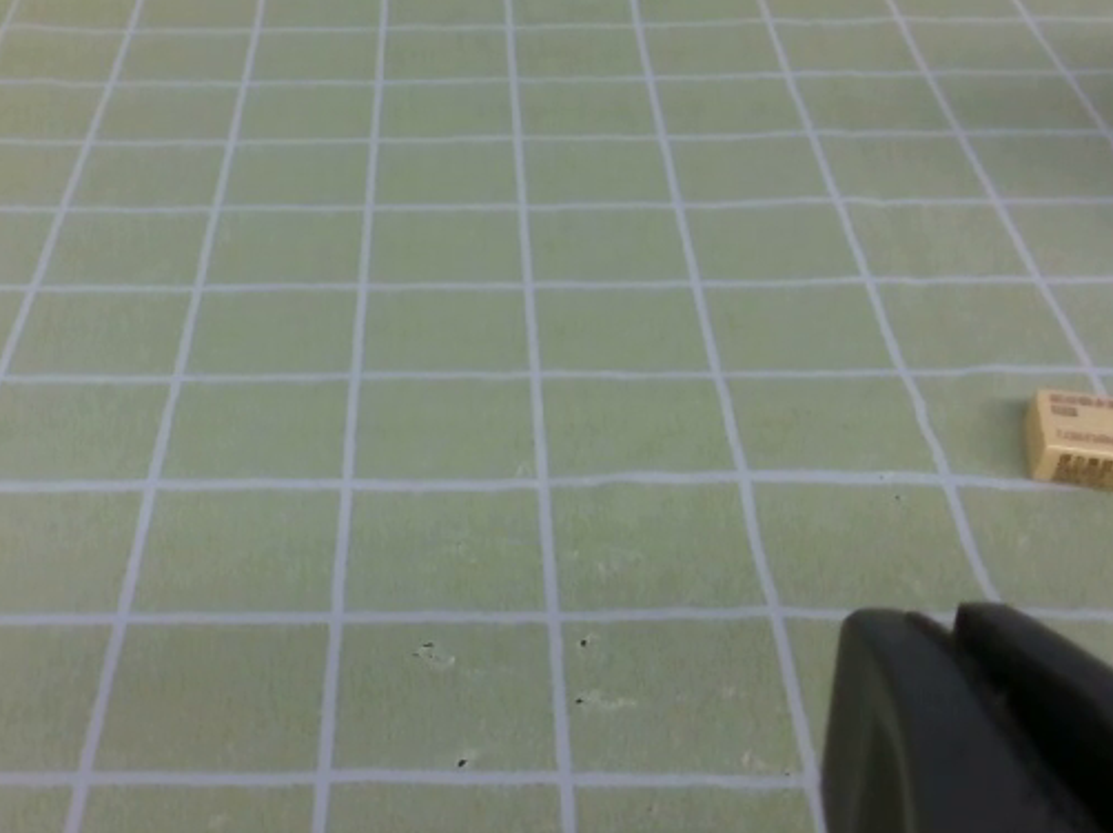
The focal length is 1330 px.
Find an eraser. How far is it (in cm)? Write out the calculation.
Position in the image: (1080, 437)
Endpoints: (1073, 483), (1082, 392)
Apparent size = √((1082 - 1073)² + (483 - 392)²) = 91 px
Real size ≈ 2.3 cm
Distance from the camera = focal length × real size / apparent size = 1330 × 2.3 / 91 = 33.6 cm
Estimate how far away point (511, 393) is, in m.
0.355
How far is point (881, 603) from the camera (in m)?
0.298
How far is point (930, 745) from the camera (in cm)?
8.7
